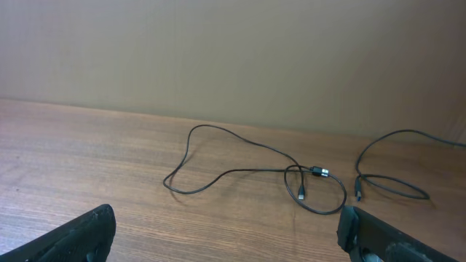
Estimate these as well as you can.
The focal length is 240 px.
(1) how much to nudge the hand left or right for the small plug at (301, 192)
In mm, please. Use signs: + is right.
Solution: 118
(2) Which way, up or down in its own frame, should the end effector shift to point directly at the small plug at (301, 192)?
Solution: down
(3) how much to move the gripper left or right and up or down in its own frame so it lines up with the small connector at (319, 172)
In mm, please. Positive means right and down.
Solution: [166, 186]
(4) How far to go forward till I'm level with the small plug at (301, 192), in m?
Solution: 0.246
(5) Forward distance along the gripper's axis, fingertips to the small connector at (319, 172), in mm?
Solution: 303
